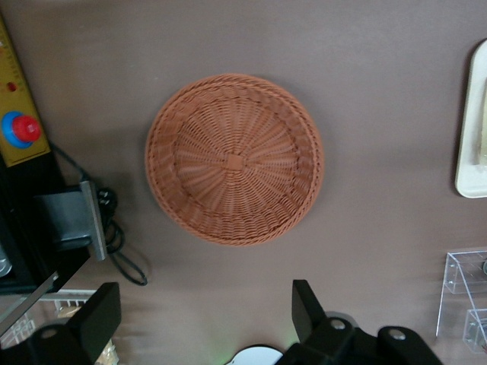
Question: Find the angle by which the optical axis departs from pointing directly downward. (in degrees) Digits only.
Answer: 21

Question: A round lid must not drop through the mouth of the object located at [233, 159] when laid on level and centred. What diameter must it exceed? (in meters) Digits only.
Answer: 0.27

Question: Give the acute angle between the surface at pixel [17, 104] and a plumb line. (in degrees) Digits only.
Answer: 1

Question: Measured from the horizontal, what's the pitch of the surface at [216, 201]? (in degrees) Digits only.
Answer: 2

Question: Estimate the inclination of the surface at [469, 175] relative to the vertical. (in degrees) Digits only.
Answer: 83

